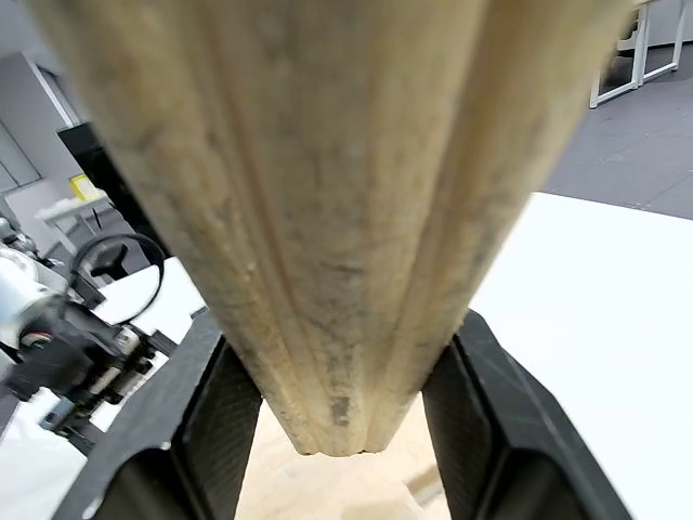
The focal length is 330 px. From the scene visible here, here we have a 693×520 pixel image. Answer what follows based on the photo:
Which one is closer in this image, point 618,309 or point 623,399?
point 623,399

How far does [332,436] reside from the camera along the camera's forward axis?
0.313ft

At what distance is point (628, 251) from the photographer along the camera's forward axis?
305mm

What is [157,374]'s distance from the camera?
0.060 m

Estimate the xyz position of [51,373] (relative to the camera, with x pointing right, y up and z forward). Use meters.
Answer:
(-0.194, -0.062, 0.217)

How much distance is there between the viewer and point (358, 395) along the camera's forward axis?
73 mm

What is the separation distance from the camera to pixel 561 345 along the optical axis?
248 mm

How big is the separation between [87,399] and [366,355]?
27.1 cm

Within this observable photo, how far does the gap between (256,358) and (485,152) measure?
1.97 inches

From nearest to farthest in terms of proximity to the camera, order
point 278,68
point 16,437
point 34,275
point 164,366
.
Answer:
point 278,68 < point 164,366 < point 34,275 < point 16,437

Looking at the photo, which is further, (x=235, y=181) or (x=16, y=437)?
(x=16, y=437)

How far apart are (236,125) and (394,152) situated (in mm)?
18

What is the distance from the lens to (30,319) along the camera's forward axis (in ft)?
0.784

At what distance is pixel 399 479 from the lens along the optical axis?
17.9 cm

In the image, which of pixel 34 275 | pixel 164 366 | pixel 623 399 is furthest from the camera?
pixel 34 275

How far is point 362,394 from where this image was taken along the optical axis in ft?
0.242

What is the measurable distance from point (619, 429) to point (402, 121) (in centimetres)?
24.2

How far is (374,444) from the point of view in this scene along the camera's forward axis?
0.362 ft

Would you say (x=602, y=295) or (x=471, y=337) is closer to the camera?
(x=471, y=337)

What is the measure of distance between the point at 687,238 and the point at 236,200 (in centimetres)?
41.4

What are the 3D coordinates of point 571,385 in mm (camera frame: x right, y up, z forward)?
(153, -70, 221)

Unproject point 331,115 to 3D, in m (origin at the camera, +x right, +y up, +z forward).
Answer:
(-0.001, 0.017, 0.034)

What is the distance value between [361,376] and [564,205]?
440 millimetres
